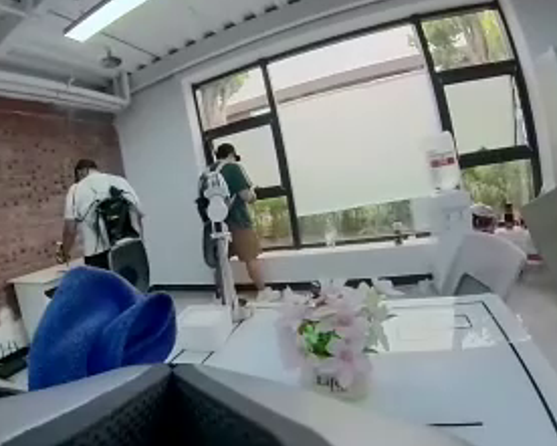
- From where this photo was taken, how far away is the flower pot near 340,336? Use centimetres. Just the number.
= 44
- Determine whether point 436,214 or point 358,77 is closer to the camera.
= point 436,214
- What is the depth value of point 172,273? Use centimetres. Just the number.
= 375
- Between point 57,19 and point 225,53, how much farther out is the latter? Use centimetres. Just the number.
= 132
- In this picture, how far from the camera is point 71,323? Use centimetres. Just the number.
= 12
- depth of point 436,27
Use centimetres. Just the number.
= 286
